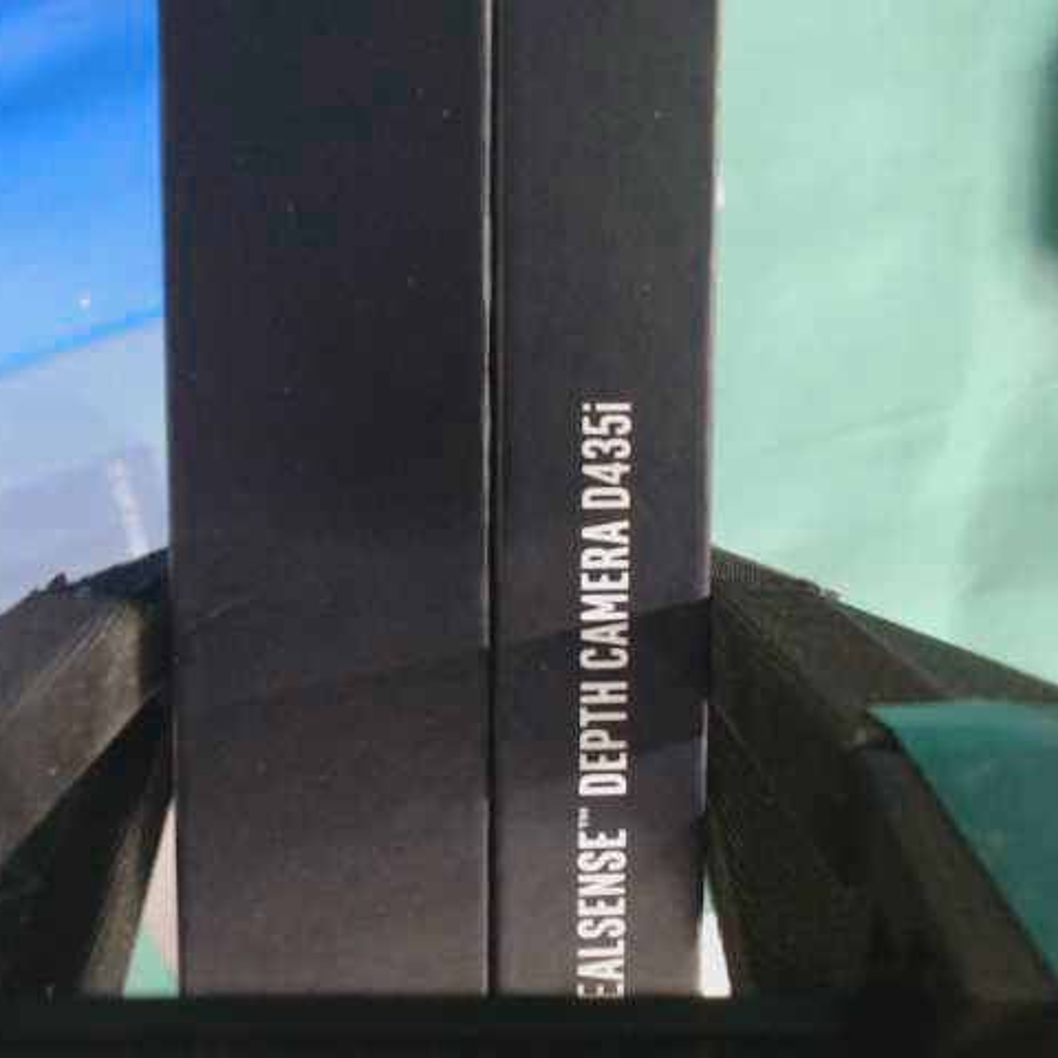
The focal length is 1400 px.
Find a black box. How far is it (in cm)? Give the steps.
Pixel: (602, 82)
Endpoints: (497, 497), (706, 498)
Size in the image = √((706 - 497)² + (498 - 497)²) = 209 px
Actual size ≈ 1.9 cm
Distance from the camera = focal length × actual size / size in the image = 1400 × 1.9 / 209 = 12.7 cm
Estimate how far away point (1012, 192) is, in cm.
50.9
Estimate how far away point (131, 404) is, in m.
0.44
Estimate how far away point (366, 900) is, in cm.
13.3
